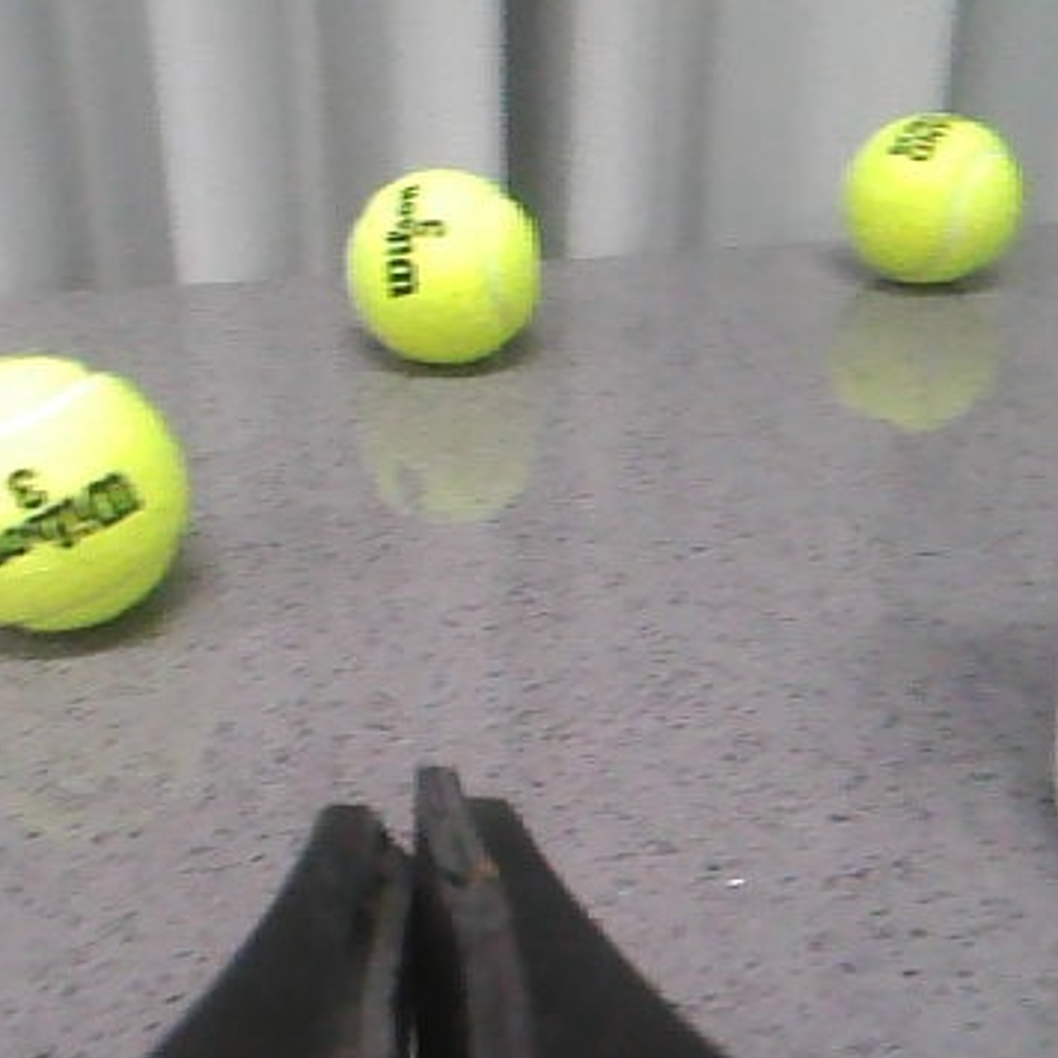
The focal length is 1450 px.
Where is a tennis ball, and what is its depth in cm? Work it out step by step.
Position in the image: (43, 500)
Edges: (5, 624), (79, 364)
Span in pixels = √((79 − 5)² + (624 − 364)²) = 270 px
Actual span ≈ 6.4 cm
Depth = focal length × actual span ÷ span in pixels = 1450 × 6.4 ÷ 270 = 34.4 cm
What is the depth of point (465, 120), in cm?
61.6
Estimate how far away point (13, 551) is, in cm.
33.2
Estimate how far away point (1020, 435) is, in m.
0.447
